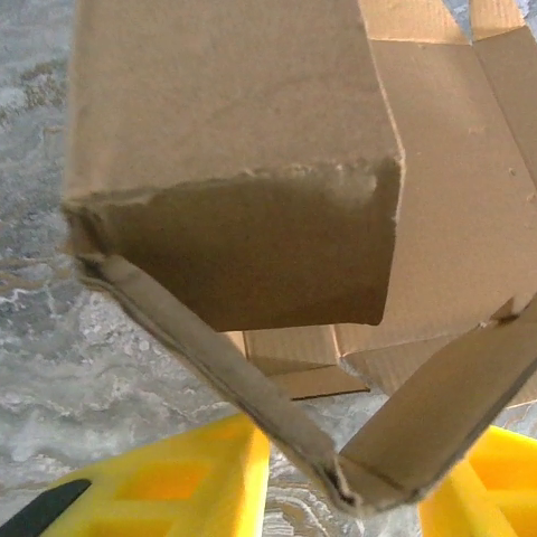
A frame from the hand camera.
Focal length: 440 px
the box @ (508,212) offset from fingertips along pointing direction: 6.4 inches
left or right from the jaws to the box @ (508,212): right
